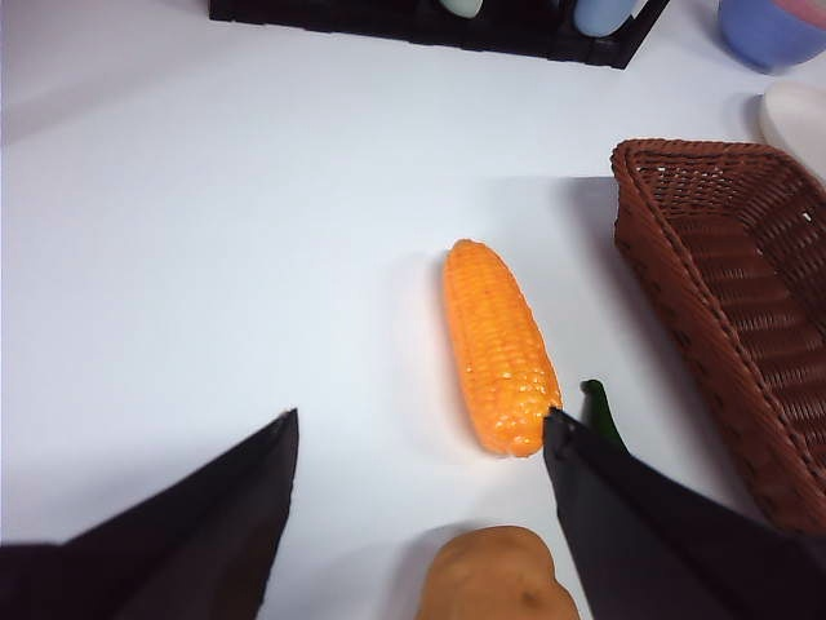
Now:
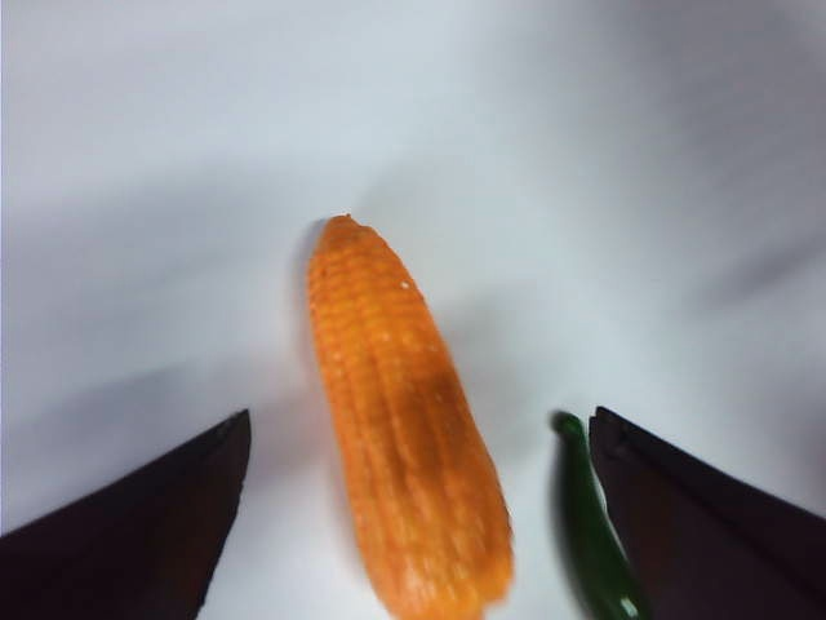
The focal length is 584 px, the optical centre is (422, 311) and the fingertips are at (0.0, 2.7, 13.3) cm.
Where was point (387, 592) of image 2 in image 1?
[484, 424]
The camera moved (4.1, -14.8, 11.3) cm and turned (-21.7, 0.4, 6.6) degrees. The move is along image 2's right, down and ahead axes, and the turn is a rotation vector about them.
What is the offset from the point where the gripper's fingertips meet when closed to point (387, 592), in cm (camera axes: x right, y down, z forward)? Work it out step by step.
Match in image 1: (484, 424)
Lens distortion: small
With the camera's turn undone = (484, 424) rotated by (21.7, -0.4, -6.6) degrees = (480, 193)
Parallax in y = 193 - 592 = -399 px
Pixels from centre = 193 - 311 = -118 px
Depth = (focal length * move down - pixels from centre * move ahead) / parallax = (584 * (-14.8) - (-118) * 11.3) / (-399) = (-8643.2 - (-1333.4)) / (-399) = -7309.8 / (-399) = 18.3 cm
Right of the camera = (x - centre x) * depth / focal length = (387 - 422) * 18.3 / 584 = -1.1 cm
Down from the camera = (y - centre y) * depth / focal length = (592 - 311) * 18.3 / 584 = 8.8 cm
Offset = (right, down, depth) - fingertips = (-1.1, 8.8, 18.3) - (0.0, 2.7, 13.3) = (-1.1, 6.1, 5.0) cm
Between the fingers? no
